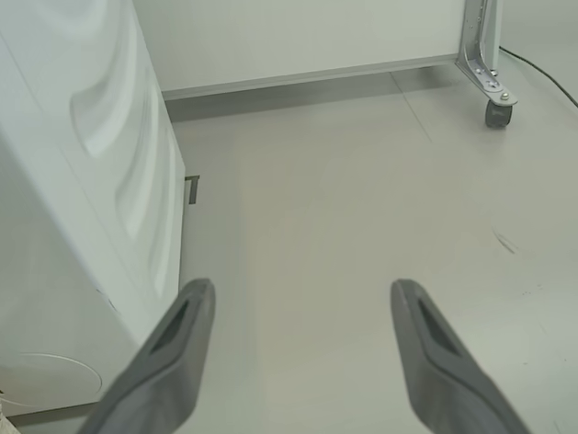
What's the camera's distance to the spot at pixel x=443, y=167?
[A] 45 cm
[B] 125 cm
[C] 75 cm
[D] 210 cm
C

checking depth order, the spot at pixel x=24, y=29 or the spot at pixel x=173, y=268 nearer the camera?
[A] the spot at pixel x=173, y=268
[B] the spot at pixel x=24, y=29
B

Can you tell if the spot at pixel x=327, y=169 is more than 53 cm away from the camera?
[A] No
[B] Yes
B

Check the photo: how much farther is the spot at pixel x=495, y=47 than the spot at pixel x=472, y=312?
[A] 70 cm
[B] 36 cm
[C] 18 cm
[D] 9 cm
B

Given 30 cm, is the spot at pixel x=279, y=317 nearer the camera than that?
[A] No
[B] Yes
A

